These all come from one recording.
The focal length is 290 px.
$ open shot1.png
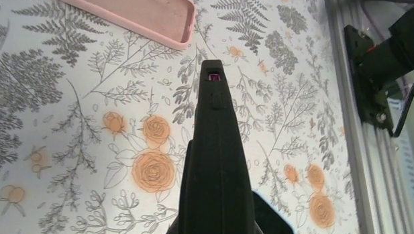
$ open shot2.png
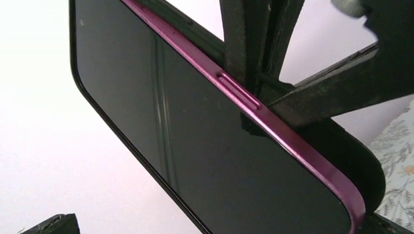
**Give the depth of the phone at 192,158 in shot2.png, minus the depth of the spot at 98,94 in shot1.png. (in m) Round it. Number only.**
-0.15

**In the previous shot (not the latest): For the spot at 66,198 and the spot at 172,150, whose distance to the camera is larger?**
spot at 172,150

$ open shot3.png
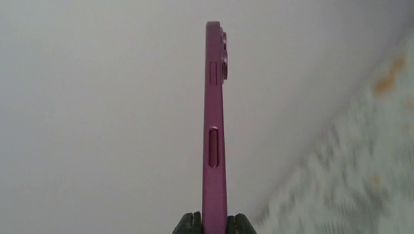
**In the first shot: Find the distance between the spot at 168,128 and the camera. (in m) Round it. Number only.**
0.28

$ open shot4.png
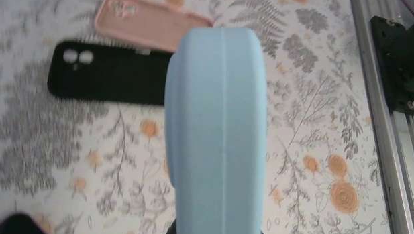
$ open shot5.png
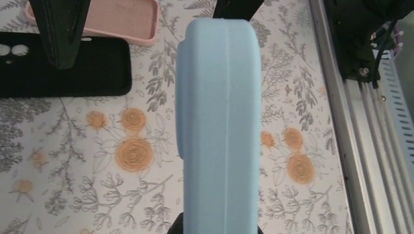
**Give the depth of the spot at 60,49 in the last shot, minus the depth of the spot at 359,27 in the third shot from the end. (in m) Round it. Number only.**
-0.30

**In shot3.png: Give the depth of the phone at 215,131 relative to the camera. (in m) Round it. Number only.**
0.10

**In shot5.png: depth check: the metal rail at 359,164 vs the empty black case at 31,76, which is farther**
metal rail

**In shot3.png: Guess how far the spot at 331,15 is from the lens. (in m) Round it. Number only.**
0.45

